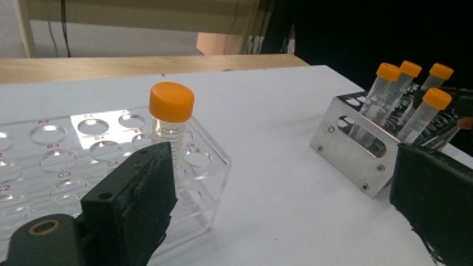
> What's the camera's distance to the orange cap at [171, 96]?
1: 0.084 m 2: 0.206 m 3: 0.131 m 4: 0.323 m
3
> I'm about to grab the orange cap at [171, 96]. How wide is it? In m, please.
0.020 m
